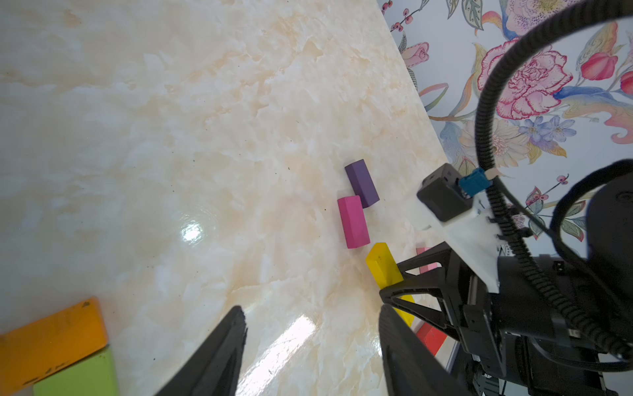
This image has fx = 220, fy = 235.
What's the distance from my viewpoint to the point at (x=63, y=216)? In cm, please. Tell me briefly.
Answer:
Estimated at 14.5 cm.
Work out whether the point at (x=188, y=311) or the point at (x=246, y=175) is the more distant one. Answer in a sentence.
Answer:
The point at (x=246, y=175) is the more distant one.
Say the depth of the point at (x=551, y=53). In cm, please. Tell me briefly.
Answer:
About 41.2 cm.
